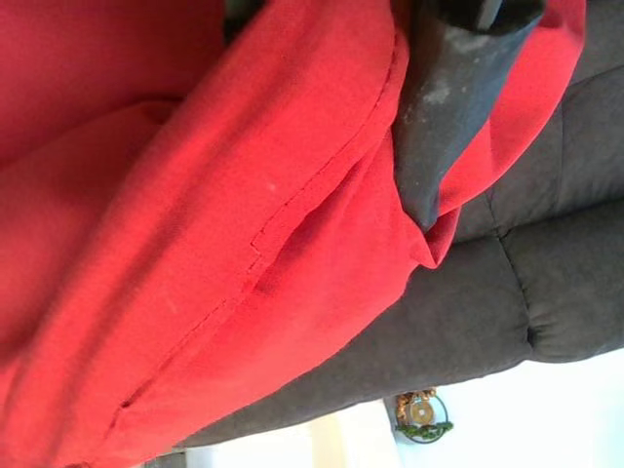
(1) For this photo, is point (298, 411) or point (405, 143) closer to the camera?
Solution: Point (405, 143).
(2) Guess how far point (94, 371) is from the lens. Round it.
Solution: 7 cm.
(3) How far into the scene is point (476, 60), counting from the camera? Round it.
Solution: 5 cm.
